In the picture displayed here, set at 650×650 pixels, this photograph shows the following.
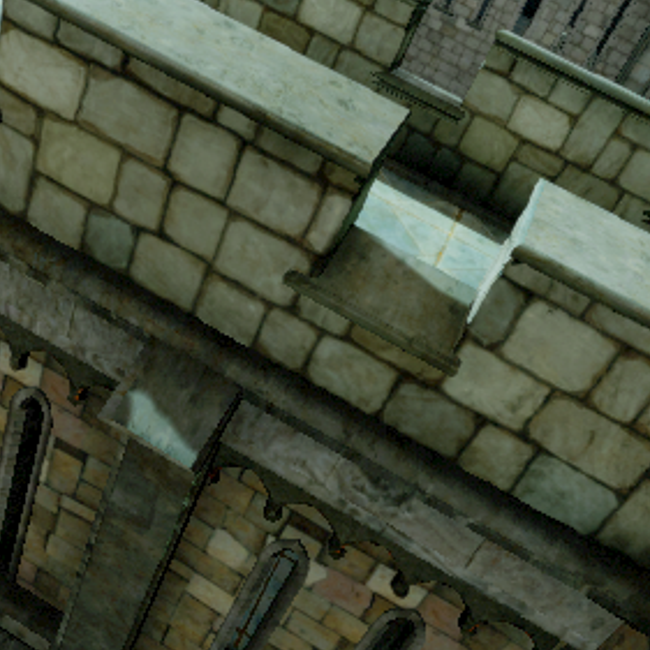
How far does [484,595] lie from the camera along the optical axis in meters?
5.14

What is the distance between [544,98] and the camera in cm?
633

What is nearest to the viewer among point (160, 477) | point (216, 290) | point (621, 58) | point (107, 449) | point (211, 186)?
point (211, 186)

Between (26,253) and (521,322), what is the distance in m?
2.91

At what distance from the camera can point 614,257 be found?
11.8 ft

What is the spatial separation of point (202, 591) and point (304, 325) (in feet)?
10.2

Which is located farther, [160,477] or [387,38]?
[387,38]

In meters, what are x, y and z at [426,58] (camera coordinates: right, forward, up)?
(2.98, 20.72, 7.80)

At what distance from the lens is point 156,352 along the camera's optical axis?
4502mm

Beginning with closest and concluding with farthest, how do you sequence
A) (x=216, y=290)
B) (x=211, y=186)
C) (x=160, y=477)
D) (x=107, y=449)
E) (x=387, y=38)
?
1. (x=211, y=186)
2. (x=216, y=290)
3. (x=160, y=477)
4. (x=107, y=449)
5. (x=387, y=38)

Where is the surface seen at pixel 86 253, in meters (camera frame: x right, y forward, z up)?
(-1.45, 4.53, 0.46)

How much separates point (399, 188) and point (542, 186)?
309cm

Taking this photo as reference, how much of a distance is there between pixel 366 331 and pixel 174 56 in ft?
5.79

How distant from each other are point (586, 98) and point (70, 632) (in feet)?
21.1

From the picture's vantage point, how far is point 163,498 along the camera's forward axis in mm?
5435

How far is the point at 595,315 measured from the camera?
357 cm

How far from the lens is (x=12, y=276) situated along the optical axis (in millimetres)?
4835

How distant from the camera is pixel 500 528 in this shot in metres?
4.30

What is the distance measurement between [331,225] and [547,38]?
18.2m

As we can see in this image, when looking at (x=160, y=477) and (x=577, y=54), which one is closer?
(x=160, y=477)

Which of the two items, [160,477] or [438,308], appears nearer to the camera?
[438,308]

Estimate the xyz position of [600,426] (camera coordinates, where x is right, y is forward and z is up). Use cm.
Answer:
(143, 390, -51)

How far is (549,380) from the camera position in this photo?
12.7ft
